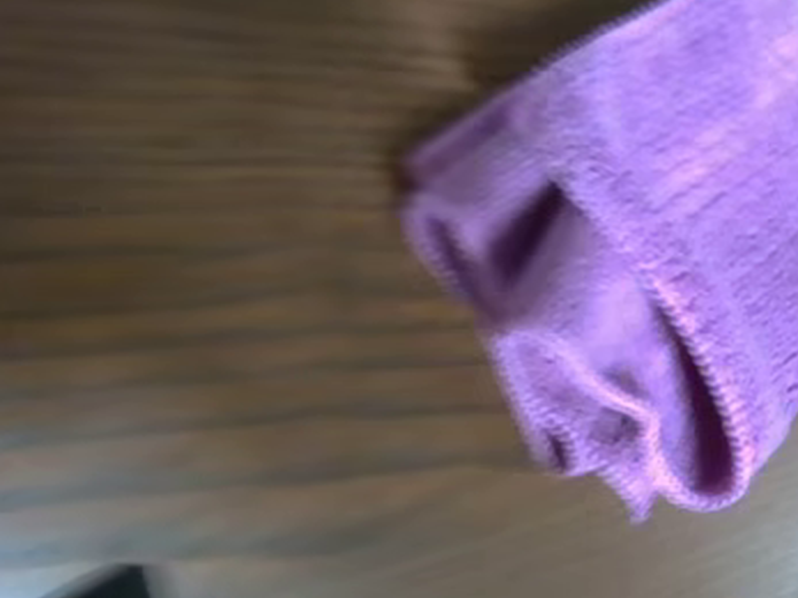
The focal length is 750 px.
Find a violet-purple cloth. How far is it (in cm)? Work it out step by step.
Position in the image: (645, 215)
Edges: (572, 51), (788, 425)
Size in the image = √((788 - 572)² + (425 - 51)²) = 432 px
Physical size ≈ 11.3 cm
Depth = focal length × physical size / size in the image = 750 × 11.3 / 432 = 19.6 cm
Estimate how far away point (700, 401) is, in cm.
20.1
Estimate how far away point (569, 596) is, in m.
0.238
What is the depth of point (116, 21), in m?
0.173
